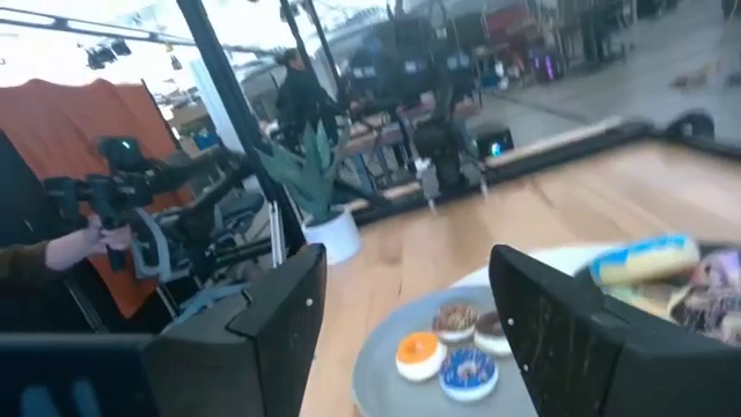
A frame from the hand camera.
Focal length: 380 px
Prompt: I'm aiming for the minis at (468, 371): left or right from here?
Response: right

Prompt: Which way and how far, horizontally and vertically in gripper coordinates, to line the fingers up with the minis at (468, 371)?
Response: 0.071m to the right / 0.183m down

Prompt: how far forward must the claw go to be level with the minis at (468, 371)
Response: 0.154m

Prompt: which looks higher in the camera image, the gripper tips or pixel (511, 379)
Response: the gripper tips

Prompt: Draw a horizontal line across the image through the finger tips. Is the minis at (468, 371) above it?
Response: no

